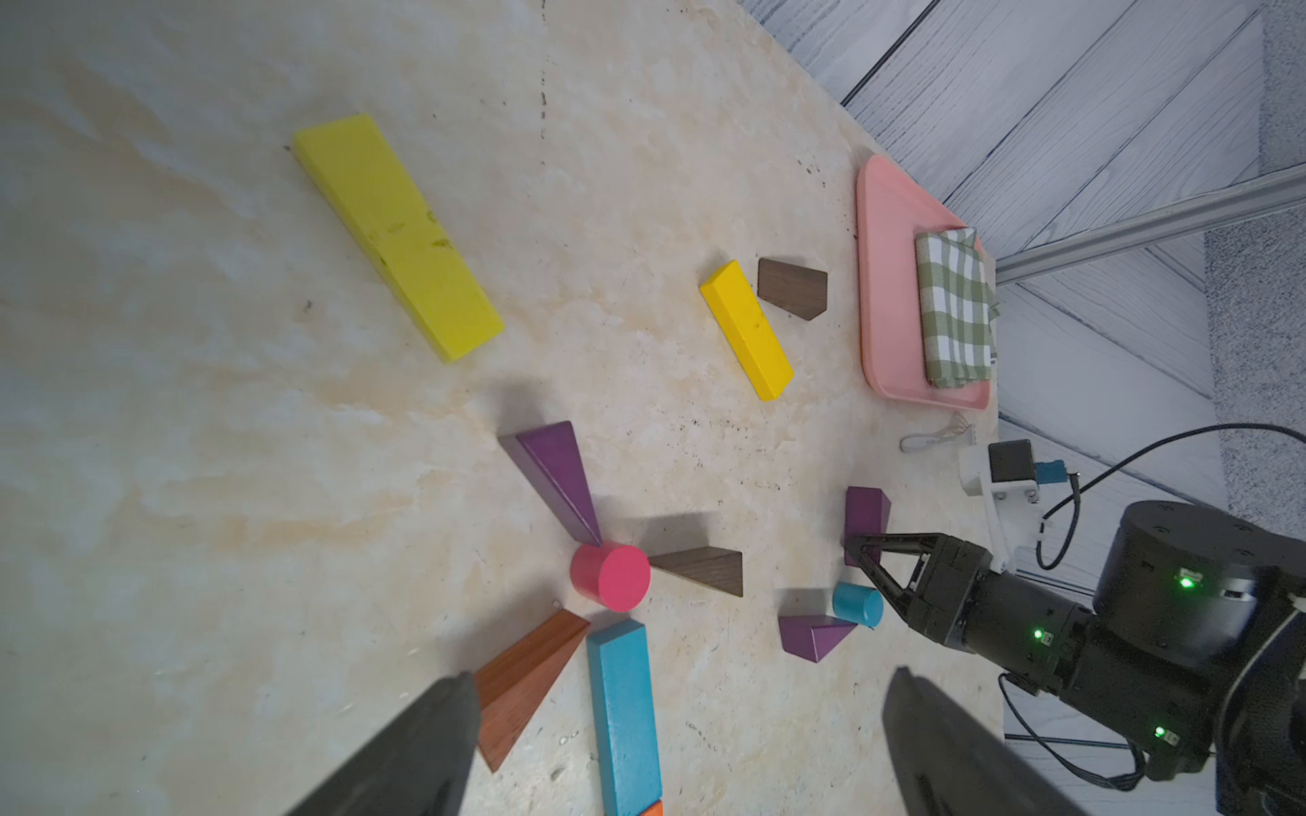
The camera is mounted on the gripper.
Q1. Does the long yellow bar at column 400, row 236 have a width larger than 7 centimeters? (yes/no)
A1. no

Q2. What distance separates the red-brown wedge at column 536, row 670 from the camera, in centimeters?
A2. That's 19.4 centimeters.

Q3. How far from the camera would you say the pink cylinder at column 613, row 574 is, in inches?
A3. 8.6 inches or so.

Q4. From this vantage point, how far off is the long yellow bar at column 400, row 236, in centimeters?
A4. Approximately 18.2 centimeters.

